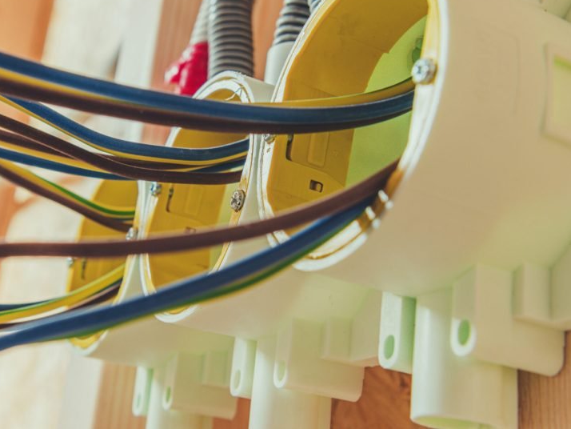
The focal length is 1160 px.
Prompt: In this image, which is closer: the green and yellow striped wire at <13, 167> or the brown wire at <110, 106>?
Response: brown wire

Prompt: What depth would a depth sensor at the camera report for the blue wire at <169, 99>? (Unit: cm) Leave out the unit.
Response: 29.0

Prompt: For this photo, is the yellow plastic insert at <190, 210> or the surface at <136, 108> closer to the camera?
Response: surface at <136, 108>

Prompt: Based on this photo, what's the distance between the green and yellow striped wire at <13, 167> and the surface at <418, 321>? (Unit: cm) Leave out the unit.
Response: 13.6

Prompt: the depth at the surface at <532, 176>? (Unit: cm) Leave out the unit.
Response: 28.5

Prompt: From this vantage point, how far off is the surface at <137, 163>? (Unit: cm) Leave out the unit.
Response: 35.4

